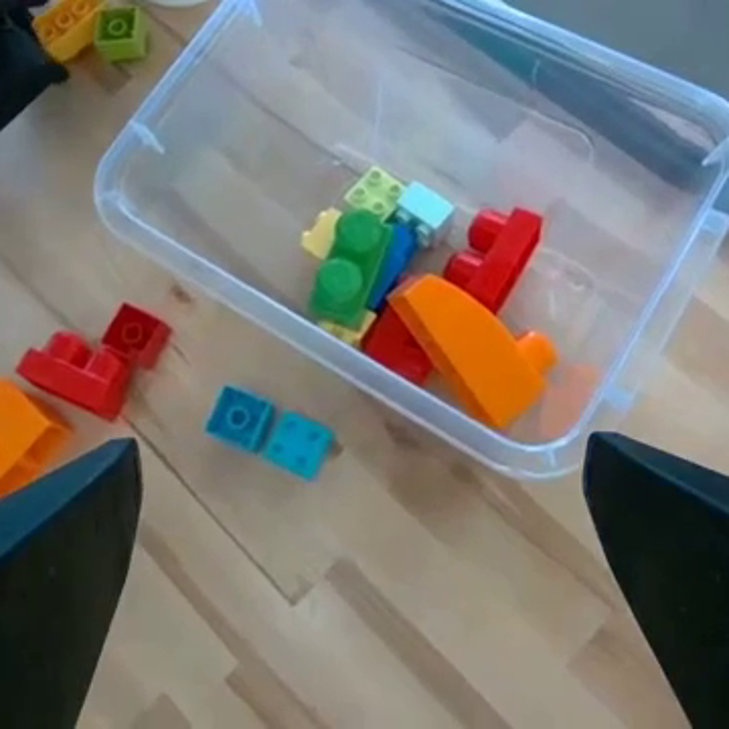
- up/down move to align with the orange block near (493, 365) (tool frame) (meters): down by 0.07
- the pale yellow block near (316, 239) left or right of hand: left
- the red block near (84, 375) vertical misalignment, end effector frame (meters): down by 0.09
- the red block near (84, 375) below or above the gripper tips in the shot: above
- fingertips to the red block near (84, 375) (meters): 0.34
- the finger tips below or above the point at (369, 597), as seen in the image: above
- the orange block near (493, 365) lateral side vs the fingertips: right
